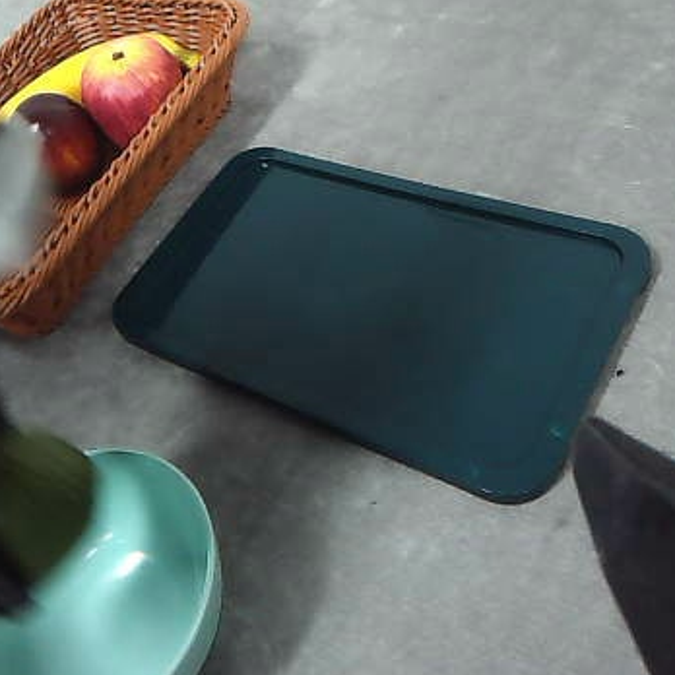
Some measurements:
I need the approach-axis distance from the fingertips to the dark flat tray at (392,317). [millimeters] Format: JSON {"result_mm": 313}
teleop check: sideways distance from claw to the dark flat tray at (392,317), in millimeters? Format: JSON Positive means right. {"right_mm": 74}
